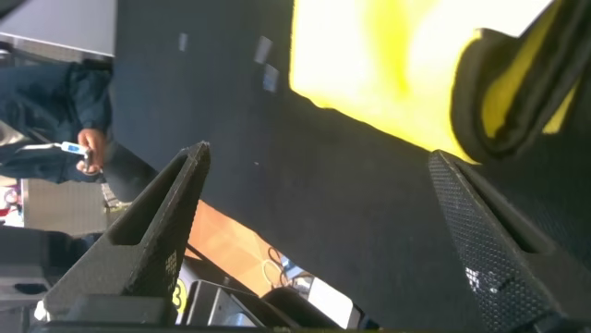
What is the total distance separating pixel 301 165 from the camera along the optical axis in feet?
1.010

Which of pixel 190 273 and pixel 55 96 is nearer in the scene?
pixel 190 273

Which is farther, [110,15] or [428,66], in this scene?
[110,15]

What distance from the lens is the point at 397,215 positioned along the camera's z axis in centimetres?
23.8

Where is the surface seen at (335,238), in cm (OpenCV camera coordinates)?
(3.9, 6.4, 28.1)

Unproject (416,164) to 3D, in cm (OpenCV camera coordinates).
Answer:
(9.3, -0.4, 22.6)

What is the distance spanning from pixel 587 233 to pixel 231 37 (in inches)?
15.23

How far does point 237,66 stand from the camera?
1.237 feet

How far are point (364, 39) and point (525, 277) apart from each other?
12.9 centimetres

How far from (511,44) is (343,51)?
3.08 inches

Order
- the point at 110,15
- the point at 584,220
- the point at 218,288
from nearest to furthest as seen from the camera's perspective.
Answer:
1. the point at 584,220
2. the point at 218,288
3. the point at 110,15

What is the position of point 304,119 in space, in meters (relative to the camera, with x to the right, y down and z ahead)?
(0.011, -0.050, 0.303)

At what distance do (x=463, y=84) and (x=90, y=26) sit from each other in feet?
2.692

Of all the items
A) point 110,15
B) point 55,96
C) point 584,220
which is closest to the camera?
point 584,220

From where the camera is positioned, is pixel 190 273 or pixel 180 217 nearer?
pixel 180 217

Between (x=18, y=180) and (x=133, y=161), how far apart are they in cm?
148.7

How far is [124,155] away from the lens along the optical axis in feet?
4.167

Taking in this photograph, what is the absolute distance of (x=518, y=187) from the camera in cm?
18.3

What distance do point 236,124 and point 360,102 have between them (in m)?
0.246

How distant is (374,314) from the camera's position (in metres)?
0.255

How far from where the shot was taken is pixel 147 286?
7.5 cm

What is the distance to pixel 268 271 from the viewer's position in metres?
1.406

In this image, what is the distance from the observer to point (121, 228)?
0.084 m
